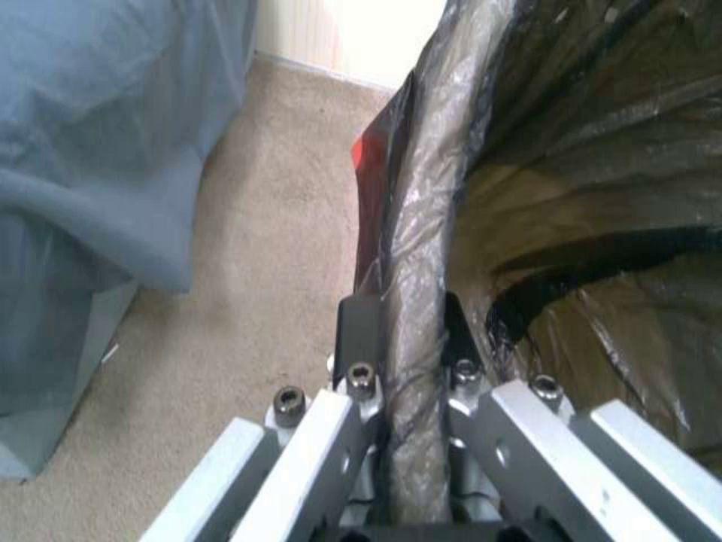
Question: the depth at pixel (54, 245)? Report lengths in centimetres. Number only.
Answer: 25.2

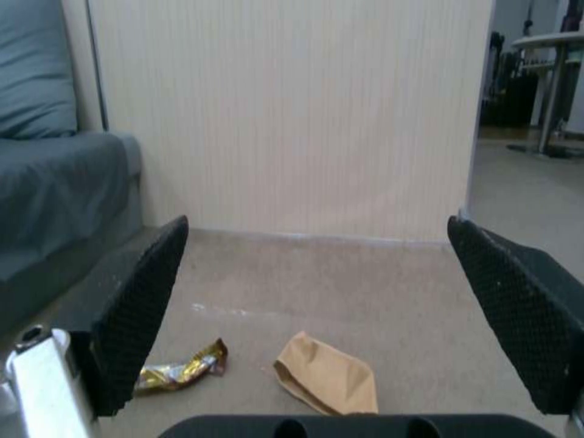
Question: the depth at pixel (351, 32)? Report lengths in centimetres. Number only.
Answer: 94.8

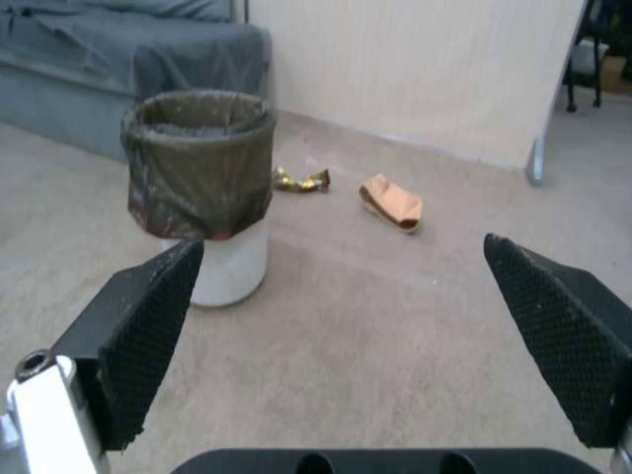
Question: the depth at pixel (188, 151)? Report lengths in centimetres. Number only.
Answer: 41.1

